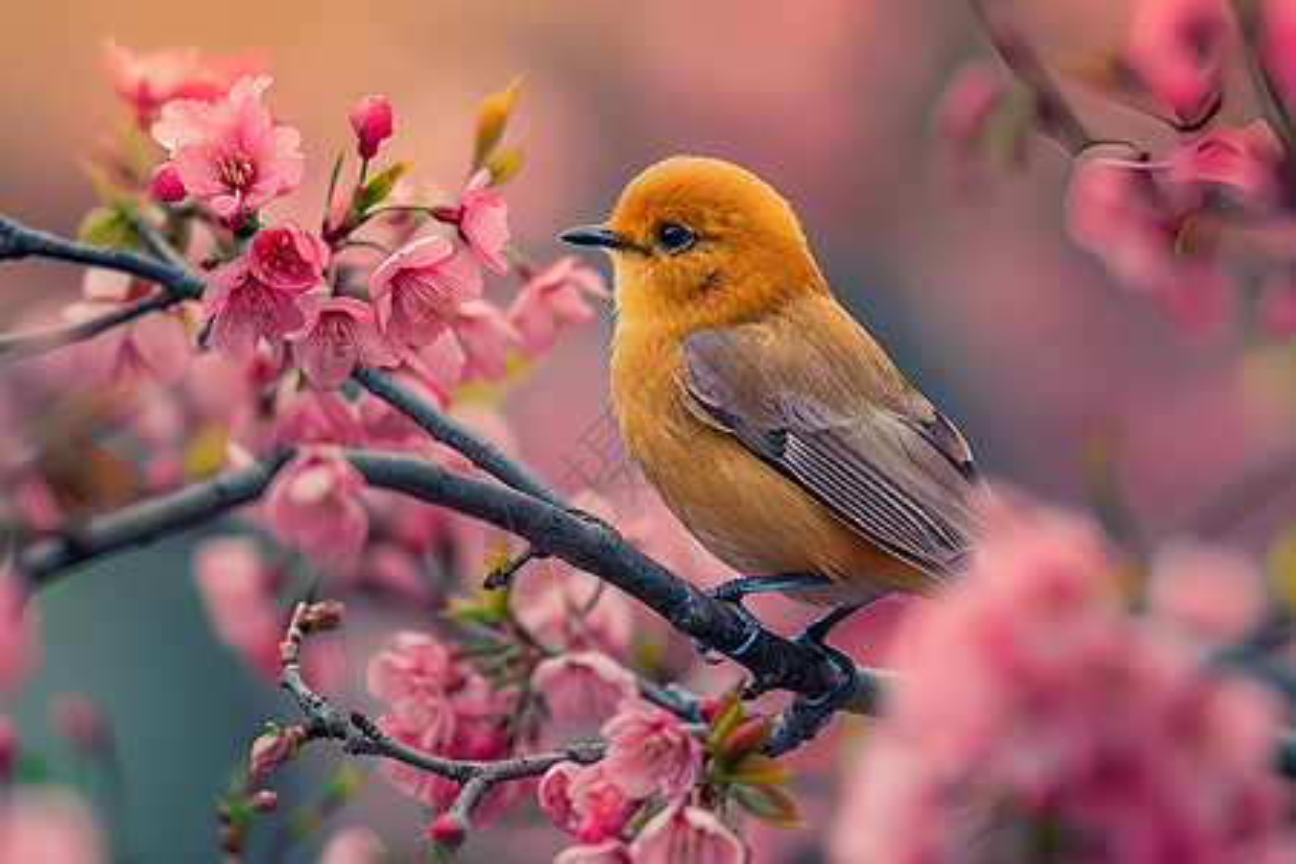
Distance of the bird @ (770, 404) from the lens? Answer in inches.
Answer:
16.3 in, roughly.
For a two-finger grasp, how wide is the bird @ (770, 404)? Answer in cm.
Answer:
About 5.0 cm, judging by the image.
